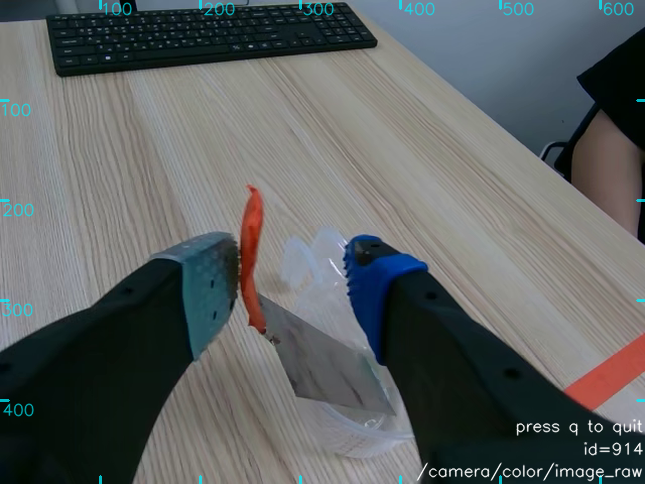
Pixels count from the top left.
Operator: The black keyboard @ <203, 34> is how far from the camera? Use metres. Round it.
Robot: About 0.51 m.
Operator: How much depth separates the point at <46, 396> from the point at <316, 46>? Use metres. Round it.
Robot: Roughly 0.50 m farther from the camera.
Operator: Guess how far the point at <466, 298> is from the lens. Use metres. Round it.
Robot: The depth is 0.32 m.
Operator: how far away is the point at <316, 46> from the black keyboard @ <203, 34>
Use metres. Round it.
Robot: Best guess: 0.15 m.
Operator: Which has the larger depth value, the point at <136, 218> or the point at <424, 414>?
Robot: The point at <136, 218> is the more distant one.
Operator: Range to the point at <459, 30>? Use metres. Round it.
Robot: The camera is 0.68 m from the point at <459, 30>.
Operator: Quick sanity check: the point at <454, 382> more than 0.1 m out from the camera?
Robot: No
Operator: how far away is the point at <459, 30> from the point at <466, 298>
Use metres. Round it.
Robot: Approximately 0.55 m.
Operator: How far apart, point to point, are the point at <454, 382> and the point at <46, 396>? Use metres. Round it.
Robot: The distance is about 0.06 m.
